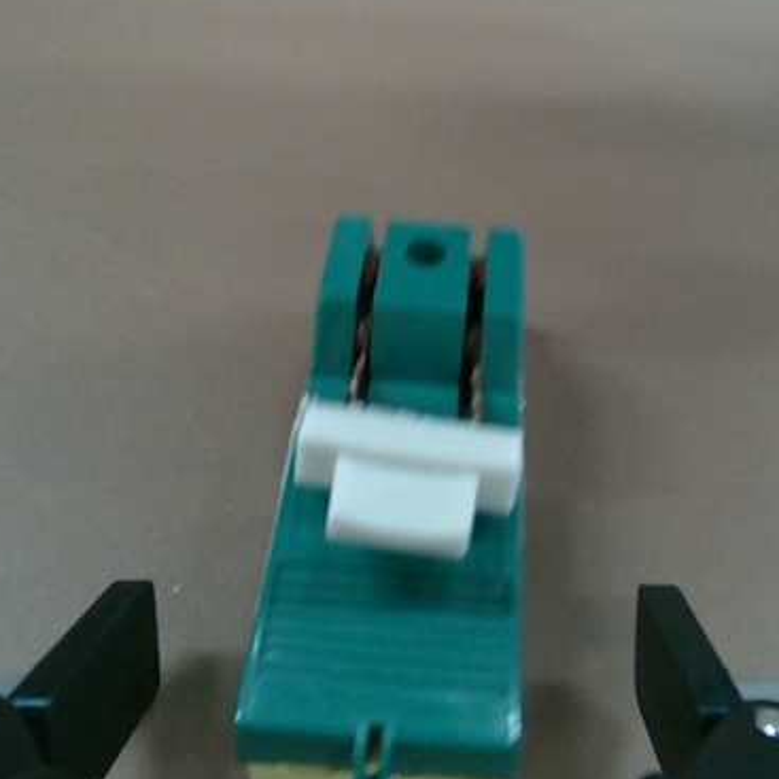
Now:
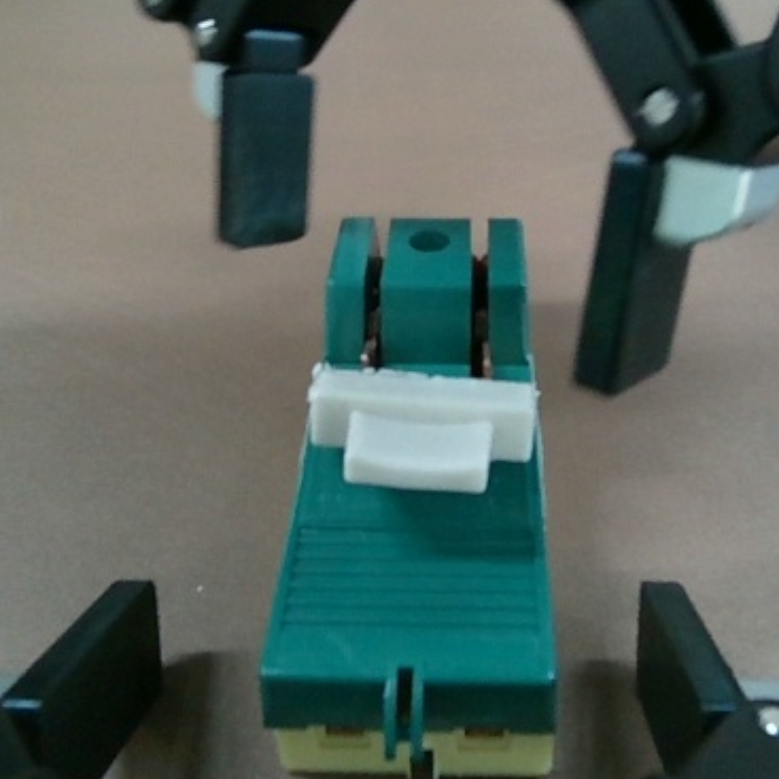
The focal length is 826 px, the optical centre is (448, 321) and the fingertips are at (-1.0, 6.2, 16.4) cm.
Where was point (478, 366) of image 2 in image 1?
[467, 399]
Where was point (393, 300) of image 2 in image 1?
[385, 320]
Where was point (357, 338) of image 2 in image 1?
[346, 350]
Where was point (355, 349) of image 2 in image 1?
[344, 363]
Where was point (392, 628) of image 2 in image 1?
[365, 680]
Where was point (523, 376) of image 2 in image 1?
[511, 414]
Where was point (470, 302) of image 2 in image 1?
[464, 319]
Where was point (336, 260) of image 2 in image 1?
[328, 267]
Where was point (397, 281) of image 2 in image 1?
[391, 298]
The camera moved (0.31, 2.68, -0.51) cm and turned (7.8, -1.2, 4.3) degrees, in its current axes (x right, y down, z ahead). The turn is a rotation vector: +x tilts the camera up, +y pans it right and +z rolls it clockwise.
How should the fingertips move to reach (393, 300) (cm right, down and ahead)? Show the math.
In image 1: (385, 320)
Lens distortion: small
Corrected for the turn = (385, 320) rotated by (-7.8, 1.2, -4.3) degrees = (406, 437)
Parallax in y = 437 − 300 = 137 px
Pixels from centre = 437 − 321 = 116 px
Depth = (focal length × move down − pixels from centre × move ahead) / parallax = (826 × 2.68 − 116 × (-0.51)) / 137 = (2213.68 − (-59.16)) / 137 = 2272.84 / 137 = 16.6 cm
Right of the camera = (x − centre x) × depth / focal length = (393 − 448) × 16.6 / 826 = -1.1 cm
Down from the camera = (y − centre y) × depth / focal length = (300 − 321) × 16.6 / 826 = -0.4 cm
Offset = (right, down, depth) − fingertips = (-1.1, -0.4, 16.6) − (-1.0, 6.2, 16.4) = (-0.1, -6.6, 0.2) cm
Between the fingers? no
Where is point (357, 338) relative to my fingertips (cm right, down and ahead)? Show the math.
In image 1: (346, 350)
Lens distortion: small
Corrected for the turn = (346, 350) rotated by (-7.8, 1.2, -4.3) degrees = (369, 471)
Parallax in y = 471 − 338 = 133 px
Pixels from centre = 471 − 321 = 150 px
Depth = (focal length × move down − pixels from centre × move ahead) / parallax = (826 × 2.68 − 150 × (-0.51)) / 133 = (2213.68 − (-76.5)) / 133 = 2290.18 / 133 = 17.2 cm
Right of the camera = (x − centre x) × depth / focal length = (357 − 448) × 17.2 / 826 = -1.9 cm
Down from the camera = (y − centre y) × depth / focal length = (338 − 321) × 17.2 / 826 = 0.4 cm
Offset = (right, down, depth) − fingertips = (-1.9, 0.4, 17.2) − (-1.0, 6.2, 16.4) = (-0.9, -5.8, 0.8) cm
Between the fingers? no
